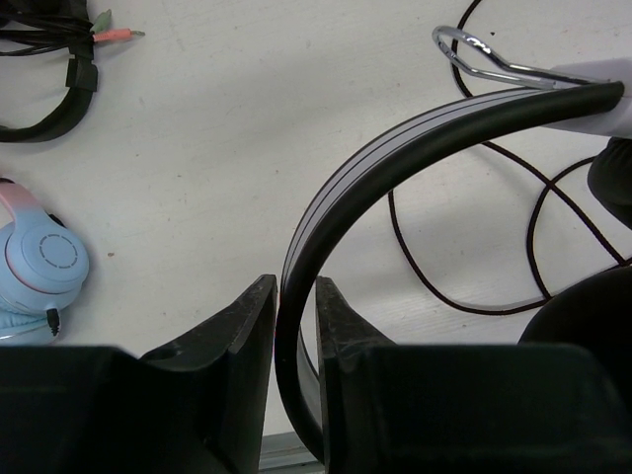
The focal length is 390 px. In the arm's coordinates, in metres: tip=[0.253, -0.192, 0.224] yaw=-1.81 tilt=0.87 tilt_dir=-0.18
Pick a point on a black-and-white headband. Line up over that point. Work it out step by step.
Black-and-white headband: at (395, 148)
Going straight down, the gripper lands at: (294, 284)
Error right in the picture ≈ 0.033 m
Error up in the picture ≈ 0.042 m
Picture right, in the arm's axes = (cos(yaw), sin(yaw)) = (cos(-1.81), sin(-1.81)) = (-0.237, -0.972)
Picture up, in the arm's axes = (-sin(yaw), cos(yaw)) = (0.972, -0.237)
Move = error right × picture right + error up × picture up = 0.033 × (-0.237, -0.972) + 0.042 × (0.972, -0.237) = (0.033, -0.042) m
Goal = tip + move = (0.253, -0.192) + (0.033, -0.042) = (0.286, -0.234) m
Distance to move = √(0.033² + (-0.042)²) = 0.053 m
Already lined up (within 0.02 m)? 0.053 ≥ 0.02, so no
